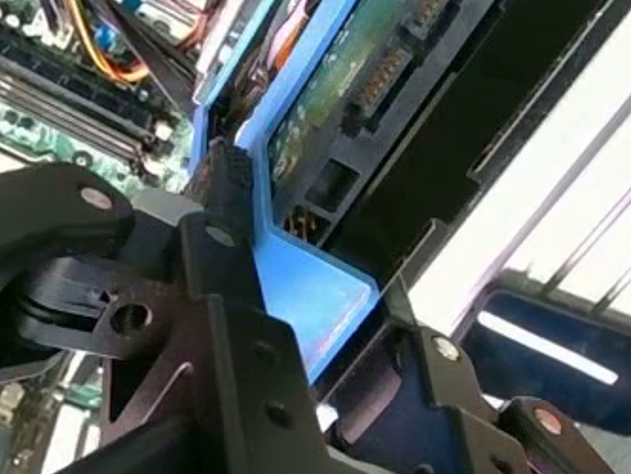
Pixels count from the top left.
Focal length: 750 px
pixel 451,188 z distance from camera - 14.5 cm
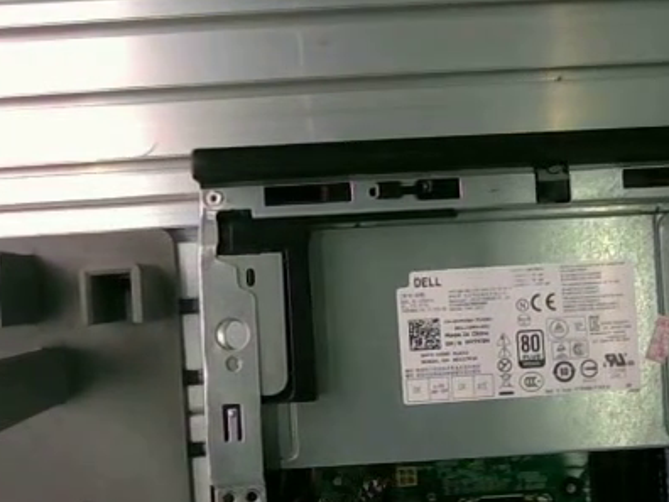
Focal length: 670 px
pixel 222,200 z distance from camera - 20.6 cm
